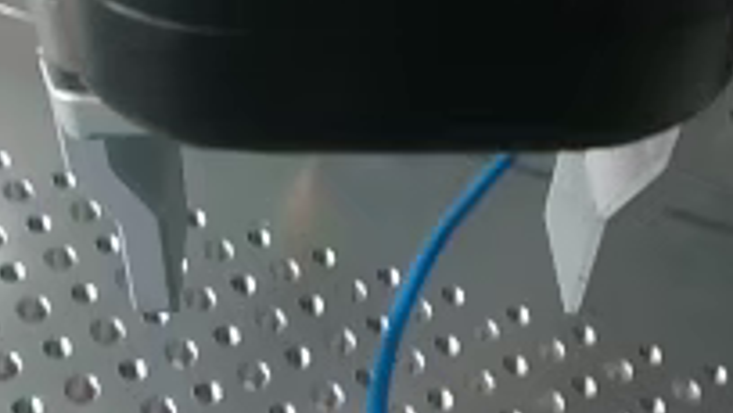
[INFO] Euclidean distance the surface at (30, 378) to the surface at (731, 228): 9 in.
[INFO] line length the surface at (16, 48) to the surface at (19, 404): 5 in.
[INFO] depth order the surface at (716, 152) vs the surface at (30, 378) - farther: The surface at (716, 152).
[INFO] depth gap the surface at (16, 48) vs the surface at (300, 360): 2 in.
